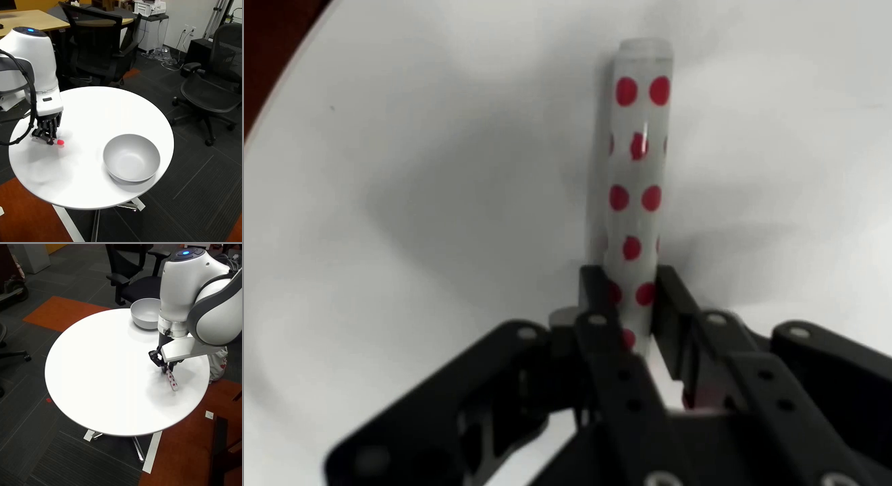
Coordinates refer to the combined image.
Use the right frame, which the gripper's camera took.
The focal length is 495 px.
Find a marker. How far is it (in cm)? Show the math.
Location: (640, 171)
Edges: (606, 194), (661, 197)
Size in pixels = √((661 − 606)² + (197 − 194)²) = 55 px
Physical size ≈ 1.7 cm
Distance = focal length × physical size ÷ size in pixels = 495 × 1.7 ÷ 55 = 15.3 cm
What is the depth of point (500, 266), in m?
0.18
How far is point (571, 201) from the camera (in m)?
0.17
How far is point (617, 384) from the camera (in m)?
0.09
